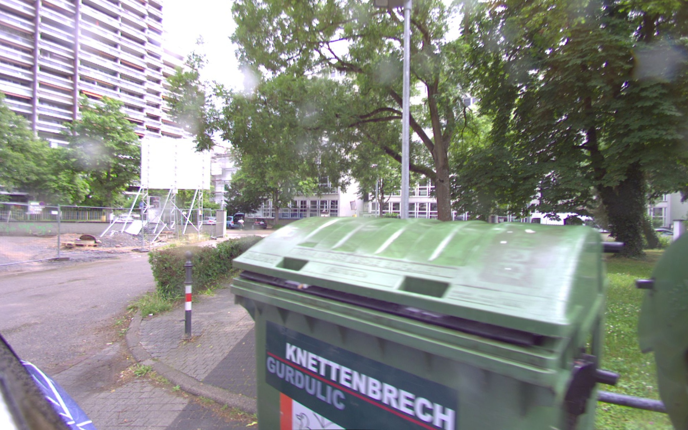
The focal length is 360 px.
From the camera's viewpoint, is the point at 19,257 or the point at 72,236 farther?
the point at 72,236

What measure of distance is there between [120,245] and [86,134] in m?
17.5

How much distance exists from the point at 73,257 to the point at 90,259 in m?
1.37

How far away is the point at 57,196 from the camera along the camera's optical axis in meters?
49.9

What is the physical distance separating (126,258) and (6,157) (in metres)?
24.5

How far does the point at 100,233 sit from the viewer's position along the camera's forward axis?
85.3 ft

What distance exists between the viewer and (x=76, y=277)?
985 cm

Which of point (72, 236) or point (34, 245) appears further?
point (72, 236)

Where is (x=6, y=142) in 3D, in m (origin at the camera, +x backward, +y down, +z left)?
(-31.82, -6.17, 29.51)

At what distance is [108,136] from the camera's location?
32055mm

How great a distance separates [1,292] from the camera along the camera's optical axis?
7.63 m

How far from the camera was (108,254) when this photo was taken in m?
15.1

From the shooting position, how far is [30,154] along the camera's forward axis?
34.0 meters

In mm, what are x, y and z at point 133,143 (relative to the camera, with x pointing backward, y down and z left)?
(-30292, -5782, 17352)

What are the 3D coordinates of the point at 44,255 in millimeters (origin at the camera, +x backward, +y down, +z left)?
(-16114, 1840, 13245)

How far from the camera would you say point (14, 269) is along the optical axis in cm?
1210

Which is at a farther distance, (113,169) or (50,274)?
(113,169)

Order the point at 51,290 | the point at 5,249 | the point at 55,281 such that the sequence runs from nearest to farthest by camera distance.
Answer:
the point at 51,290 < the point at 55,281 < the point at 5,249

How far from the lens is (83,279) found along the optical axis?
9.56 metres

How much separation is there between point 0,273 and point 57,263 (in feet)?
7.62

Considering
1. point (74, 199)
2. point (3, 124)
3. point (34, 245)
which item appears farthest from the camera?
point (74, 199)

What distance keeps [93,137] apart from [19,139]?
1015cm

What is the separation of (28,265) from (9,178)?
968 inches
